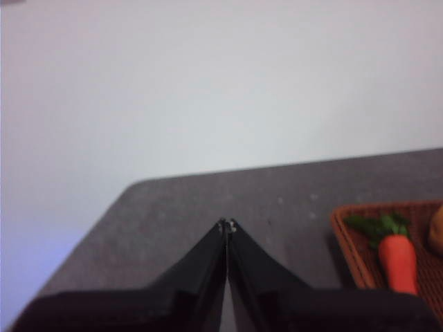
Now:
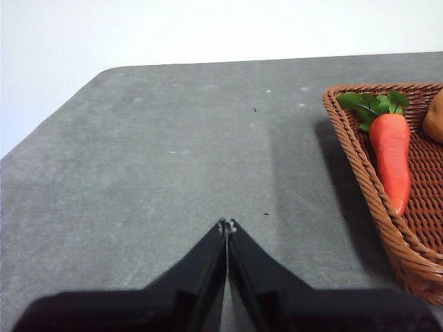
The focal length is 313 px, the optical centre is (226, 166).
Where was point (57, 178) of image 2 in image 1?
hidden
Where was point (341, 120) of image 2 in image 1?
[348, 246]
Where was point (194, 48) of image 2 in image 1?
[211, 160]
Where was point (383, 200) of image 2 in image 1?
out of view
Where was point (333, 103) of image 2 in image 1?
[340, 226]
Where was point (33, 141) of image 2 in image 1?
[69, 268]
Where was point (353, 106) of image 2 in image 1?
[359, 225]
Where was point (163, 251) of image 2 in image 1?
out of view
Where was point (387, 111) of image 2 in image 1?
[392, 231]
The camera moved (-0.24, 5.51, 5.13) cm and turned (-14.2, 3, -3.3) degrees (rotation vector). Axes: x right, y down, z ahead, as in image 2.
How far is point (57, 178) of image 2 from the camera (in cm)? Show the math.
In image 1: hidden, so can't triangulate
Estimated depth: about 36.8 cm
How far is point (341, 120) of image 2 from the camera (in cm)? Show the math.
In image 1: (348, 246)
Lens distortion: small
Without the rotation = (348, 246) rotated by (14.2, -3, 3.3) degrees = (323, 172)
Shift in y = 172 - 120 = 52 px
Pixels from centre = 172 - 166 = 6 px
Depth = (focal length * move down - pixels from centre * move ahead) / shift = (313 * 5.51 - 6 * 5.13) / 52 = (1724.63 - 30.78) / 52 = 1693.85 / 52 = 32.6 cm
